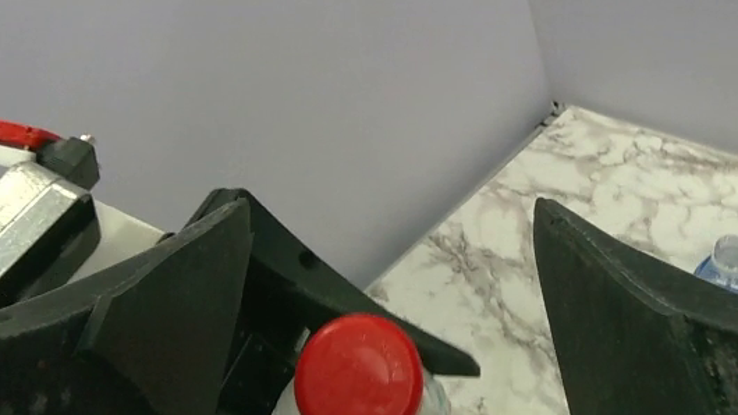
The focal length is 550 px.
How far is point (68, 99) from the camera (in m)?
0.532
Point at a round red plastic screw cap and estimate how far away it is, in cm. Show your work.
Location: (358, 372)
Opposite edges: (294, 384), (422, 384)
Size in the image = 422 − 294 = 128 px
Physical size ≈ 3.1 cm
Depth = focal length × physical size / size in the image = 550 × 3.1 / 128 = 13.3 cm
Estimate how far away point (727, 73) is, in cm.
71.2
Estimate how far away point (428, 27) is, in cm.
78.4
